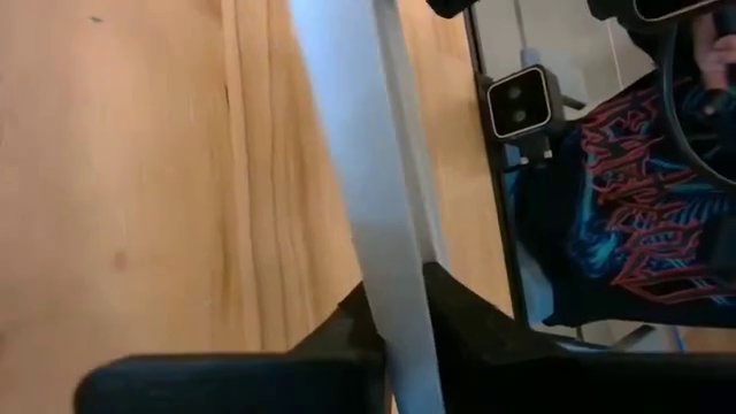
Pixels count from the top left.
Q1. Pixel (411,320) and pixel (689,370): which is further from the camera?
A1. pixel (411,320)

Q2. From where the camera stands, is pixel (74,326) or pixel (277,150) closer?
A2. pixel (74,326)

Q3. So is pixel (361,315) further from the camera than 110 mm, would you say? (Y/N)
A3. N

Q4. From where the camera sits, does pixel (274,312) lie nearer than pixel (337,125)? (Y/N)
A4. N

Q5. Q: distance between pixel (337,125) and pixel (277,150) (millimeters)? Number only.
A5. 146

